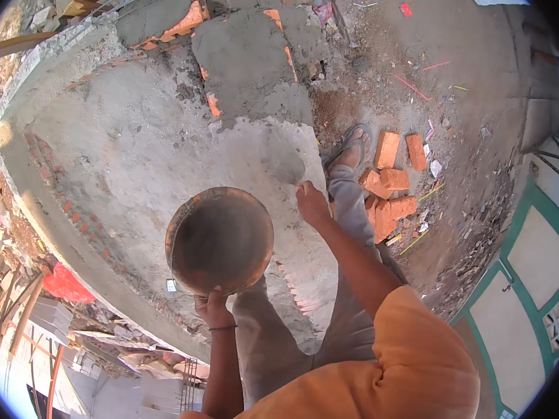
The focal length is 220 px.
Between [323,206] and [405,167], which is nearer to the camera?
[323,206]

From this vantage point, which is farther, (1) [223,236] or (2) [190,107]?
(2) [190,107]

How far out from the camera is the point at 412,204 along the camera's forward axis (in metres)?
0.873

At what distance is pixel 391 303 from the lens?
264mm

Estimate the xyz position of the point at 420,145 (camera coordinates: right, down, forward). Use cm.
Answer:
(62.8, -27.9, 76.9)

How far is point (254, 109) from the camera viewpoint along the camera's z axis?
1.747 ft

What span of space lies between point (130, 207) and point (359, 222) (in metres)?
1.031

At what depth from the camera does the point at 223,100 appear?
50.6cm

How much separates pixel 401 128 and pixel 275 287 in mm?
1185

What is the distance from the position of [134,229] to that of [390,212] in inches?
51.20

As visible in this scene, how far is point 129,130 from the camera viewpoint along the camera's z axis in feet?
2.328

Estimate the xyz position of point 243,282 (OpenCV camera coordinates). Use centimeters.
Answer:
(-8.5, 17.6, 49.3)

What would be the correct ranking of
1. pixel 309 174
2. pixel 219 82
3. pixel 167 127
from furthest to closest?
pixel 167 127 > pixel 309 174 > pixel 219 82

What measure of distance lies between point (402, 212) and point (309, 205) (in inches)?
25.02

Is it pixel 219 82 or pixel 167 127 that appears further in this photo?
pixel 167 127

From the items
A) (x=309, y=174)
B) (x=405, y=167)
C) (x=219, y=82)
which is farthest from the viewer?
(x=405, y=167)

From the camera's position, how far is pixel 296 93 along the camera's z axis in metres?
0.510

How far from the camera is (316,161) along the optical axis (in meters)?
0.642

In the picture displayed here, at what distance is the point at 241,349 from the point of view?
497mm

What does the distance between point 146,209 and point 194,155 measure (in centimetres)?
40.4

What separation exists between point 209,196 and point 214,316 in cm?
25.6

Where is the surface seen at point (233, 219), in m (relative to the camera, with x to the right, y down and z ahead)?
(-0.124, 0.027, 0.568)

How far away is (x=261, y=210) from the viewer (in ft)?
1.674
